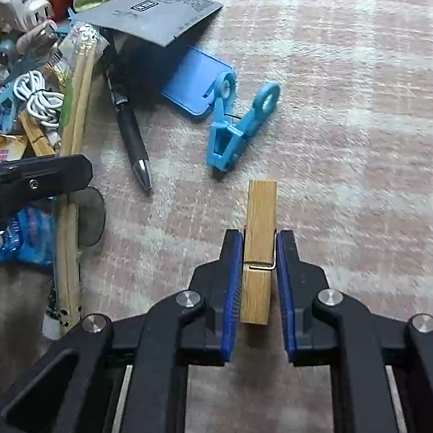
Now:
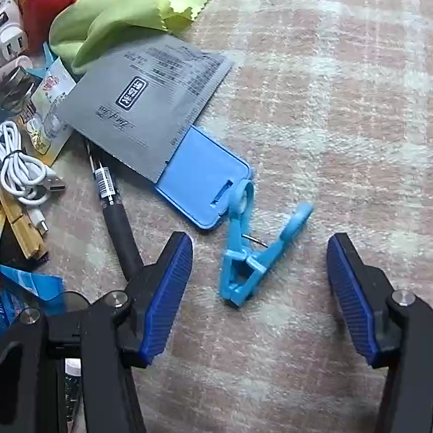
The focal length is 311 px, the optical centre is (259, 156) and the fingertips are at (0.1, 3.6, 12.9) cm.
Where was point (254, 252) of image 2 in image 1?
[234, 123]
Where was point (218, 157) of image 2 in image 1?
[209, 64]
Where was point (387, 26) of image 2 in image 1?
out of view
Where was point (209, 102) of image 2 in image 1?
[203, 31]
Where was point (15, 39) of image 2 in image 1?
[42, 8]
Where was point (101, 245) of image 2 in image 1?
[112, 147]
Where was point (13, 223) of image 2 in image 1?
[35, 142]
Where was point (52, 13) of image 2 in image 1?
out of view
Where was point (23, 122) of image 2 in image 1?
[51, 66]
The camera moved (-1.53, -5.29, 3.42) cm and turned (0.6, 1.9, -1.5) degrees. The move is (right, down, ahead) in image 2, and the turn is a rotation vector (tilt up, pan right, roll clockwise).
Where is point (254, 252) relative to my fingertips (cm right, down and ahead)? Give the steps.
In image 1: (234, 123)
Lens distortion: small
Corrected for the turn = (234, 123) rotated by (-0.6, -1.9, 1.5) degrees = (224, 125)
Disparity in y = 125 - 252 = -127 px
Pixels from centre = 125 - 156 = -31 px
Depth = (focal length * move down - pixels from centre * move ahead) / disparity = (311 * (-5.29) - (-31) * 3.42) / (-127) = (-1645.19 - (-106.02)) / (-127) = -1539.17 / (-127) = 12.1 cm
Right of the camera = (x - centre x) * depth / focal length = (254 - 259) * 12.1 / 311 = -0.2 cm
Down from the camera = (y - centre y) * depth / focal length = (252 - 156) * 12.1 / 311 = 3.7 cm
Offset = (right, down, depth) - fingertips = (-0.2, 3.7, 12.1) - (0.1, 3.6, 12.9) = (-0.3, 0.1, -0.8) cm
Would closing now pinch that exact spot? yes
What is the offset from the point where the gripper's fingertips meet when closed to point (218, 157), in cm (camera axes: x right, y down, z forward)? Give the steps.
In image 1: (209, 64)
Lens distortion: small
Corrected for the turn = (209, 64) rotated by (-0.6, -1.9, 1.5) degrees = (201, 66)
Disparity in y = 66 - 157 = -91 px
Pixels from centre = 66 - 156 = -90 px
Depth = (focal length * move down - pixels from centre * move ahead) / disparity = (311 * (-5.29) - (-90) * 3.42) / (-91) = (-1645.19 - (-307.8)) / (-91) = -1337.39 / (-91) = 14.7 cm
Right of the camera = (x - centre x) * depth / focal length = (218 - 259) * 14.7 / 311 = -1.9 cm
Down from the camera = (y - centre y) * depth / focal length = (157 - 156) * 14.7 / 311 = 0.0 cm
Offset = (right, down, depth) - fingertips = (-1.9, 0.0, 14.7) - (0.1, 3.6, 12.9) = (-2.0, -3.6, 1.8) cm
Would closing now pinch that exact spot? no
